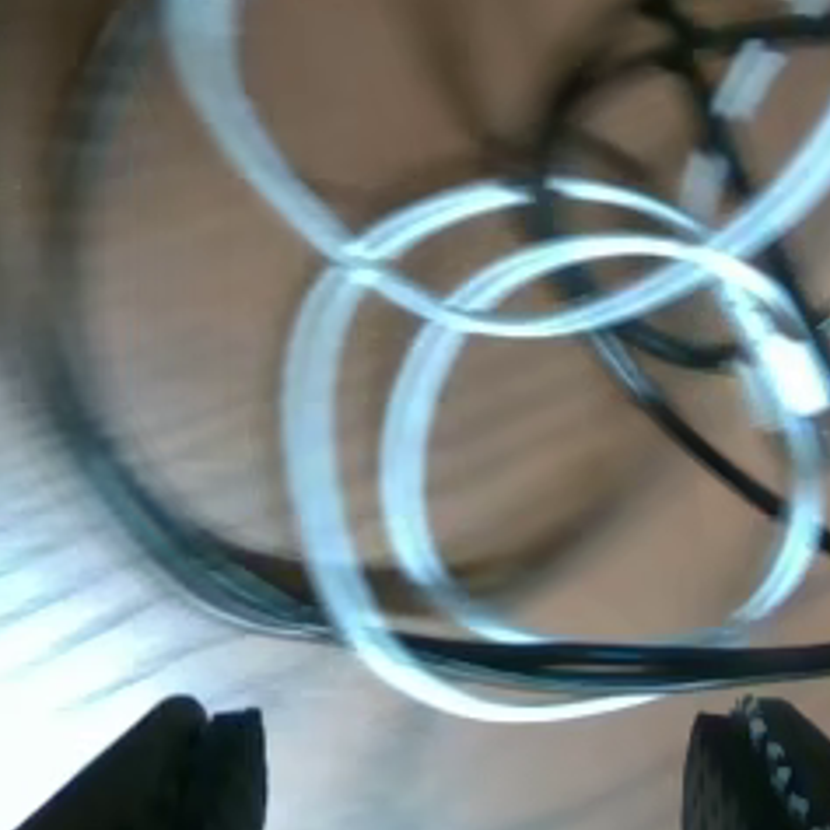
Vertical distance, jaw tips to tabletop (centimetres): 10.4
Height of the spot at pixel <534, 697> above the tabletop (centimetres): 0.0
